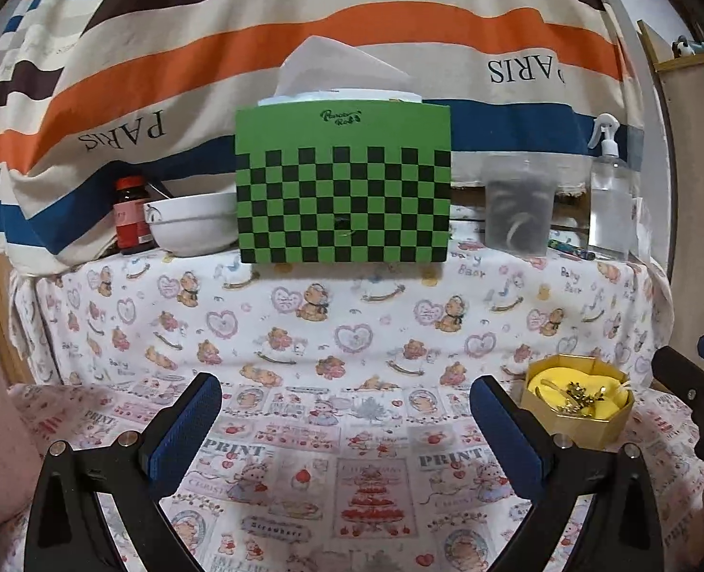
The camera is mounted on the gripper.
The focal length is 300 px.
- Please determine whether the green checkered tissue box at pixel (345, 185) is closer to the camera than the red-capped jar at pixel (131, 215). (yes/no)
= Yes.
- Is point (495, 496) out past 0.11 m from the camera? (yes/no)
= Yes.
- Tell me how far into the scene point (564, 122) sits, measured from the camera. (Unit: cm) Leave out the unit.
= 25.2
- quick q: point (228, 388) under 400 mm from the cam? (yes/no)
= Yes.
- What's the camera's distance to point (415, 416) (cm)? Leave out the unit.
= 25.0
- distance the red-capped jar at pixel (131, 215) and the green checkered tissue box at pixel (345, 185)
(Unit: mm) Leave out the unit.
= 279
